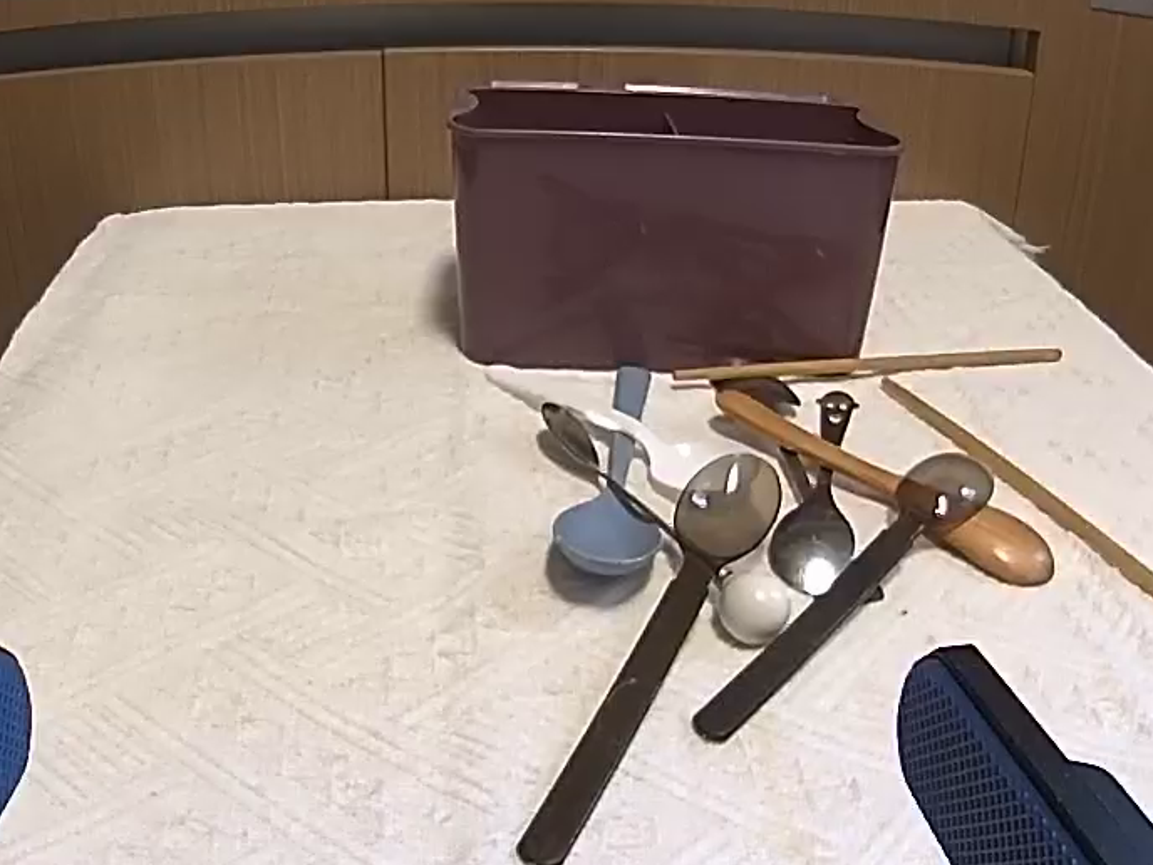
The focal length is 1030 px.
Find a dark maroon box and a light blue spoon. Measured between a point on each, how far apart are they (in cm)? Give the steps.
Dark maroon box: at (627, 225), depth ≈ 40.8 cm
Light blue spoon: at (600, 535), depth ≈ 31.4 cm
Gap in the image plane ≈ 10.9 cm
Depth gap = 40.8 - 31.4 = 9.4 cm
Distance = √(gap in the image plane² + depth gap²) = √(10.9² + 9.4²) = 14.4 cm
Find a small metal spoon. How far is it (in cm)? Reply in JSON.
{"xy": [729, 505], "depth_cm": 31.6}
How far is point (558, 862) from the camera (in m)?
0.219
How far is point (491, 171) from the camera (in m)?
0.402
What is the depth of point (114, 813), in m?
0.231
